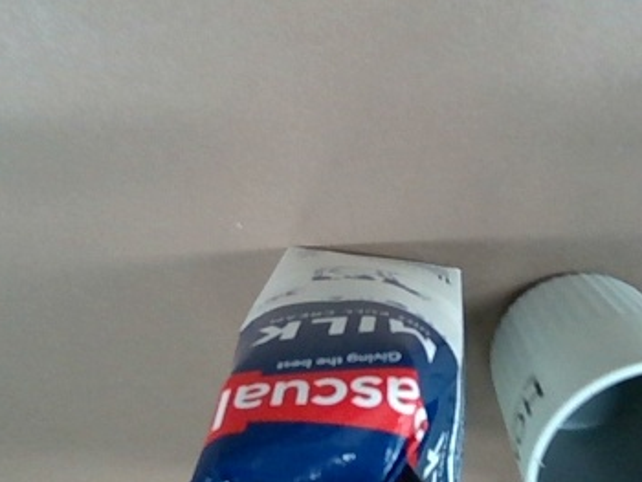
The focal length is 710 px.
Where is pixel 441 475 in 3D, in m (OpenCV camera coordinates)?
(0.024, 0.048, 0.143)

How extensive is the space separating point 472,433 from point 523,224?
10.0 centimetres

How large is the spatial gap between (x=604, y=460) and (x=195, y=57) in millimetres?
234

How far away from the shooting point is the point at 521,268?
297mm

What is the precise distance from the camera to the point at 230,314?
314 mm

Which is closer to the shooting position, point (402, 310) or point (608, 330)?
point (402, 310)

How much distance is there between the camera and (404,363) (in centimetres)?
16.4

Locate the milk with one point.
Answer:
(334, 424)

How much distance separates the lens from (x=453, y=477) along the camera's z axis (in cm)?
17.1

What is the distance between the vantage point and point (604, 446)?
0.295 meters

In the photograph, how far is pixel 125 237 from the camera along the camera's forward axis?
30.9 centimetres

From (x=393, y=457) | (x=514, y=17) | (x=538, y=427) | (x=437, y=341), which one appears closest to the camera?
(x=393, y=457)

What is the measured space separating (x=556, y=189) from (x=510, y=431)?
0.330ft

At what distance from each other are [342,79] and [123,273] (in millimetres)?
126

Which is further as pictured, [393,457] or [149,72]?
[149,72]

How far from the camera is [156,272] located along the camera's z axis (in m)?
0.312

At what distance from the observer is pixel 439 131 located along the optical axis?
0.285m

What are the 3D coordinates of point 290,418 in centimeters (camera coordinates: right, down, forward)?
(-0.6, 3.5, 14.1)
